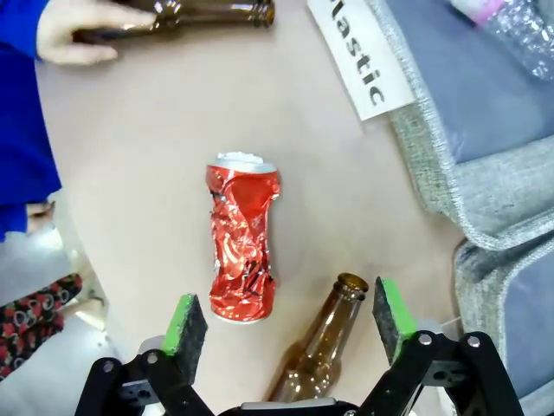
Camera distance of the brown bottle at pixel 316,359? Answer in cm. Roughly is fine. Looks like 23 centimetres.
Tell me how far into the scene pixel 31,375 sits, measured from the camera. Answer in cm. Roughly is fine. 167 centimetres or so.
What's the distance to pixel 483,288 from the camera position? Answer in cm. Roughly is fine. It's 19 centimetres away.
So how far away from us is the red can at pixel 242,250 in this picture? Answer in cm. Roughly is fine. Looks like 23 centimetres.
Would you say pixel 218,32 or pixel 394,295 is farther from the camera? That would be pixel 218,32.
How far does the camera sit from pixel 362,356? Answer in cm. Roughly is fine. Its depth is about 27 centimetres.
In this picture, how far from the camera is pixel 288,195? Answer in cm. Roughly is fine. 26 centimetres, roughly.
